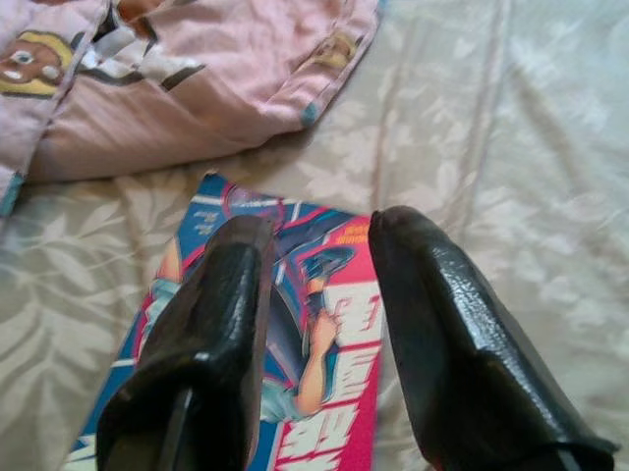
which is deeper pixel (335, 337) or pixel (128, 190)
Tell me briefly.
Answer:
Depth comparison of pixel (335, 337) and pixel (128, 190): the farther is pixel (128, 190).
Tell me how far into the scene pixel (602, 340) sits, measured from the camera. A rough figure will do. Tell me briefly.
Answer:
The camera sees pixel (602, 340) at a depth of 10 inches.
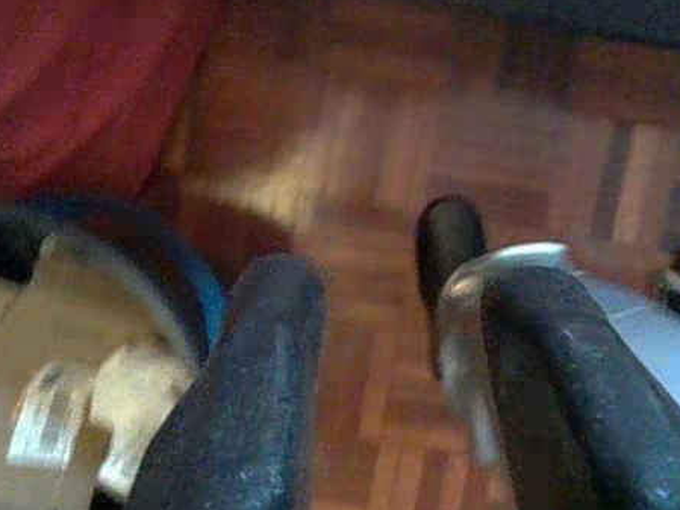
Tell me how far into the scene pixel (548, 189) sits, measured from the camera. A rough figure will do. Tell me briefly.
Answer:
The camera sees pixel (548, 189) at a depth of 25 inches.
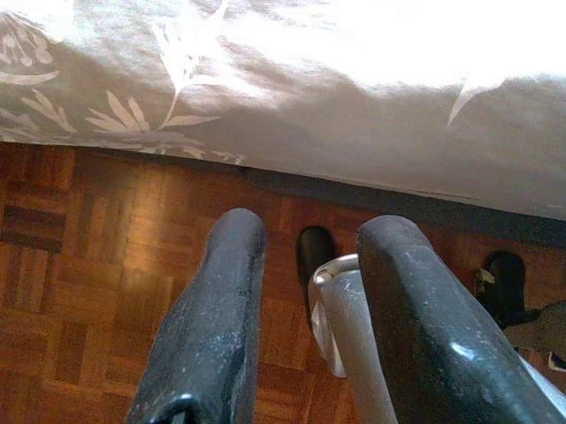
Tell me how far into the scene pixel (216, 207) sits, measured from the camera. A rough figure will do. Tell me briefly.
Answer:
The camera sees pixel (216, 207) at a depth of 27 inches.
